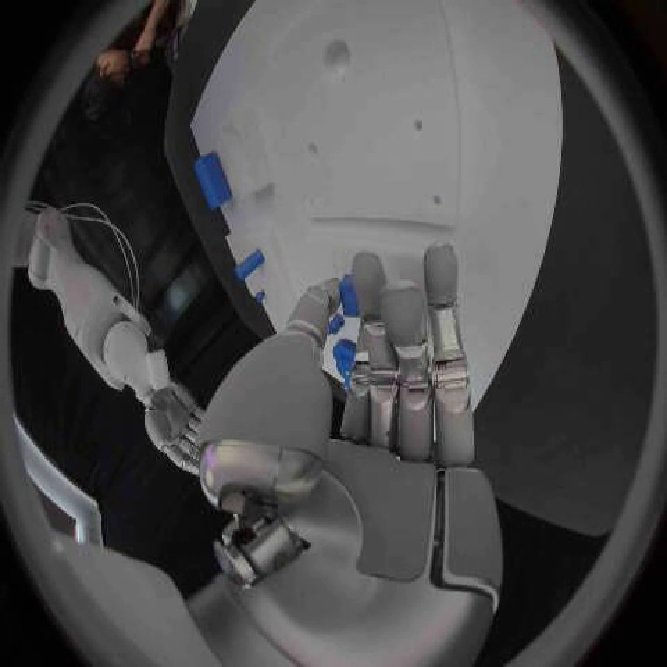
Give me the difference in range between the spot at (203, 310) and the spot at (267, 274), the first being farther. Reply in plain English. The gap is 86.7 cm.
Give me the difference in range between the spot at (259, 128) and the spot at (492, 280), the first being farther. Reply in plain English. The gap is 3.2 cm.
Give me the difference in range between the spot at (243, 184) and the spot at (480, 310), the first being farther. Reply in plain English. The gap is 3.9 cm.
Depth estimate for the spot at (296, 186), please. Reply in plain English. That's 13.8 cm.
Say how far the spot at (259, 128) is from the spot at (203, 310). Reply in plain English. They're about 130.6 cm apart.
